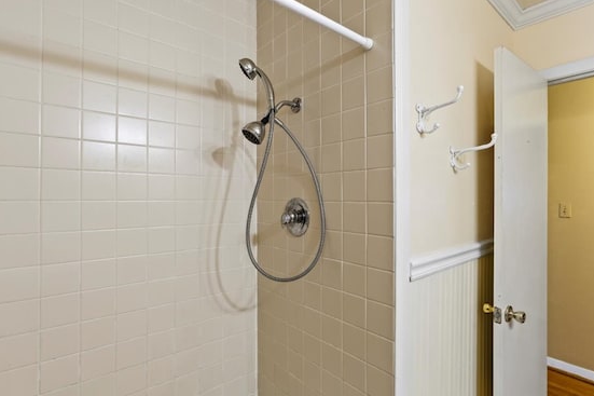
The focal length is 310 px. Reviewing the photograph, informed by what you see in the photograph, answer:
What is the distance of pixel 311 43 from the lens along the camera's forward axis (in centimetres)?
113

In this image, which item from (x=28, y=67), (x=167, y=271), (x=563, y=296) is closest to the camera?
(x=28, y=67)

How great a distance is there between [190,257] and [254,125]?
0.60m

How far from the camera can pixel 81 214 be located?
1.03m

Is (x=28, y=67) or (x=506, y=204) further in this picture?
(x=506, y=204)

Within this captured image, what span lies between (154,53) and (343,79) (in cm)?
72

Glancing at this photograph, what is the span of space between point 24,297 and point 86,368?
0.30 m

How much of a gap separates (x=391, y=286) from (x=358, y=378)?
338mm

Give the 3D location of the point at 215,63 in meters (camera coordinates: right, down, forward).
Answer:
(-0.34, -0.57, 1.30)

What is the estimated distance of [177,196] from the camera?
121 cm

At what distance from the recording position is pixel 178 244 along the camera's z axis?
122 centimetres

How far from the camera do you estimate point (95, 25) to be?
1.04 m

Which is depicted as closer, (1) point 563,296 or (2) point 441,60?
(2) point 441,60

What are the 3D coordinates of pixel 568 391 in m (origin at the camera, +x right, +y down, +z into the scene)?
(1.94, 1.37, 2.13)

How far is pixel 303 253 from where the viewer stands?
1187 mm

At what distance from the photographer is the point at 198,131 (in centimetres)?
126

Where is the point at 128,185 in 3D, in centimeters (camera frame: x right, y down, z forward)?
(-59, -5, 111)

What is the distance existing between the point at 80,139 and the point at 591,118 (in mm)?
3126

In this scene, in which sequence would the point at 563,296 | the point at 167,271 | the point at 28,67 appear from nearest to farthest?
the point at 28,67
the point at 167,271
the point at 563,296

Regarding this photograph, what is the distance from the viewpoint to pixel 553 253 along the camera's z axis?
2.39 m

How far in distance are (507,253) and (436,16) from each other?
95 centimetres

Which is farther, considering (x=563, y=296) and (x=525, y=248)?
(x=563, y=296)

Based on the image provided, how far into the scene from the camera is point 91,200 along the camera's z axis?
3.41 ft
